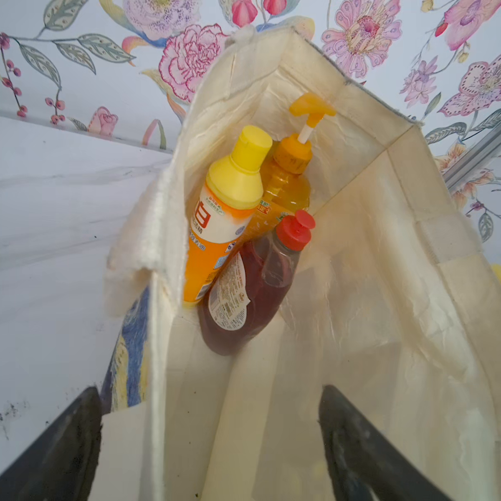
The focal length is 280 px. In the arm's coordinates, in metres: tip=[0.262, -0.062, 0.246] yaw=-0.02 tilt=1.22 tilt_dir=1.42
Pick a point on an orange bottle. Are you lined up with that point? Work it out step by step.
Orange bottle: at (227, 208)
Spot straight below the gripper: (127, 472)
Error right in the picture ~ 0.033 m
Error up in the picture ~ 0.158 m
Picture right, in the arm's axes = (cos(yaw), sin(yaw)) = (cos(-0.02), sin(-0.02)) = (1.000, -0.020)
Picture up, in the arm's axes = (-sin(yaw), cos(yaw)) = (0.020, 1.000)
Move = error right * picture right + error up * picture up = 0.033 * (1.000, -0.020) + 0.158 * (0.020, 1.000) = (0.036, 0.157) m
New position = tip + move = (0.262, -0.062) + (0.036, 0.157) = (0.298, 0.095) m
Length of the move = sqrt(0.036**2 + 0.157**2) = 0.161 m
Lined up (within 0.02 m)? 0.161 >= 0.02, so no
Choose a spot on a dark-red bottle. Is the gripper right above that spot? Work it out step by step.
Dark-red bottle: at (249, 295)
Spot straight below the gripper: (127, 472)
Error right in the picture ~ 0.077 m
Error up in the picture ~ 0.121 m
Picture right, in the arm's axes = (cos(yaw), sin(yaw)) = (cos(-0.02), sin(-0.02)) = (1.000, -0.020)
Picture up, in the arm's axes = (-sin(yaw), cos(yaw)) = (0.020, 1.000)
Move = error right * picture right + error up * picture up = 0.077 * (1.000, -0.020) + 0.121 * (0.020, 1.000) = (0.079, 0.119) m
New position = tip + move = (0.262, -0.062) + (0.079, 0.119) = (0.341, 0.057) m
Length of the move = sqrt(0.079**2 + 0.119**2) = 0.143 m
Lined up (within 0.02 m)? 0.143 >= 0.02, so no
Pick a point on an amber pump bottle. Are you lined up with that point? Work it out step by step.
Amber pump bottle: at (285, 191)
Spot straight below the gripper: (127, 472)
Error right in the picture ~ 0.094 m
Error up in the picture ~ 0.199 m
Picture right, in the arm's axes = (cos(yaw), sin(yaw)) = (cos(-0.02), sin(-0.02)) = (1.000, -0.020)
Picture up, in the arm's axes = (-sin(yaw), cos(yaw)) = (0.020, 1.000)
Move = error right * picture right + error up * picture up = 0.094 * (1.000, -0.020) + 0.199 * (0.020, 1.000) = (0.098, 0.197) m
New position = tip + move = (0.262, -0.062) + (0.098, 0.197) = (0.360, 0.135) m
Length of the move = sqrt(0.098**2 + 0.197**2) = 0.220 m
Lined up (within 0.02 m)? 0.220 >= 0.02, so no
